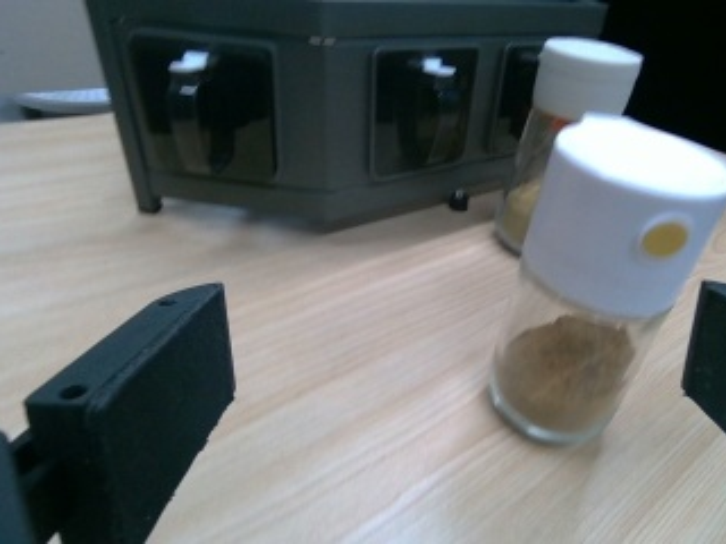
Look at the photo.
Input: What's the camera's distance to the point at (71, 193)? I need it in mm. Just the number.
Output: 391
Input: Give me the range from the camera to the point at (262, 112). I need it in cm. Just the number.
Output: 30
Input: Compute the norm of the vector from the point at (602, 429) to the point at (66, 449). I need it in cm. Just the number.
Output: 22
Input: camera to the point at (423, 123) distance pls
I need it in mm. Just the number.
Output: 317
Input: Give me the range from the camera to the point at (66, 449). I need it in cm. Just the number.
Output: 6
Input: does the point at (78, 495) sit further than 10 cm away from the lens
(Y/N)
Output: N.
